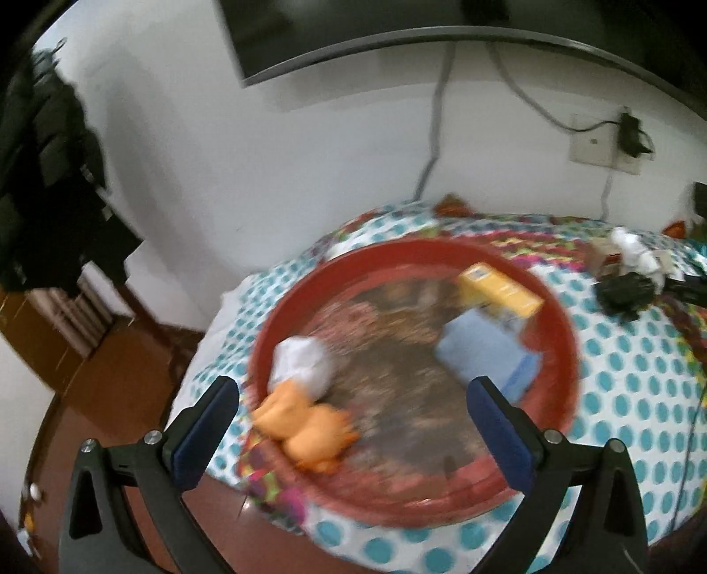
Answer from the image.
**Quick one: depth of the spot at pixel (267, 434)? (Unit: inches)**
7.2 in.

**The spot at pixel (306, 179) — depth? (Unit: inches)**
19.6 in.

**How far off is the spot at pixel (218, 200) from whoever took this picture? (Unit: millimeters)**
591 mm.

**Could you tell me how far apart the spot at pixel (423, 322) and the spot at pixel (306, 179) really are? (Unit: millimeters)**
374 mm.

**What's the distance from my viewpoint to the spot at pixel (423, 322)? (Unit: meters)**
0.295 m.

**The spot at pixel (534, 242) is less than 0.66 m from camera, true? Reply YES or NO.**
YES.

